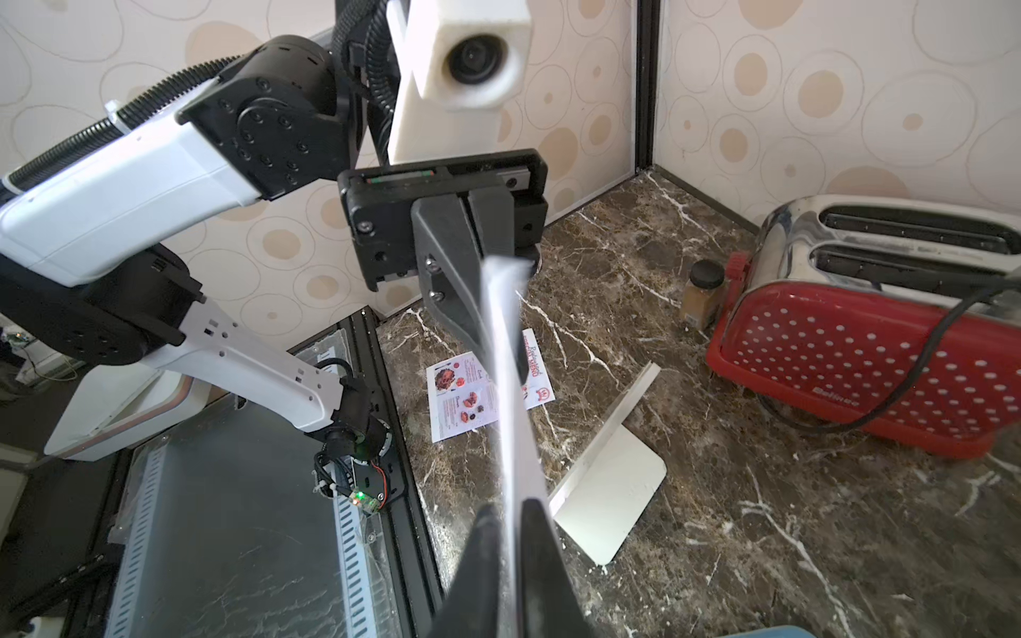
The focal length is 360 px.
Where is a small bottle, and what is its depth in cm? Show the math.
Location: (703, 291)
Edge pixels: (694, 326), (713, 261)
Size in the image = sqrt((713 - 694)^2 + (326 - 261)^2) = 68 px
True size: about 10.2 cm
Distance = focal length * true size / size in the image = 360 * 10.2 / 68 = 54.0 cm
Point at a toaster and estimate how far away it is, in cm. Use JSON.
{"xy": [859, 269], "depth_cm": 35.6}
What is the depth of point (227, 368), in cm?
37.1
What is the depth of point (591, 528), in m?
0.45
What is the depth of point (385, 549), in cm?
50.1
